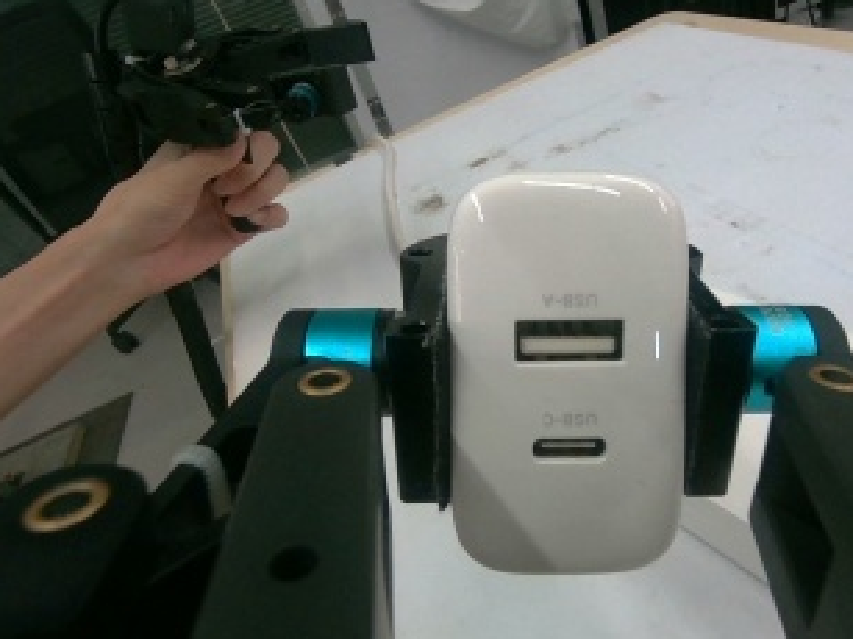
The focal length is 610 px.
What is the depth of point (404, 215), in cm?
47.7
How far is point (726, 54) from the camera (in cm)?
53.5
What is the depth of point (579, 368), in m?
0.089
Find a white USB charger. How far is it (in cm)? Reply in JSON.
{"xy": [565, 365], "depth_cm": 8.9}
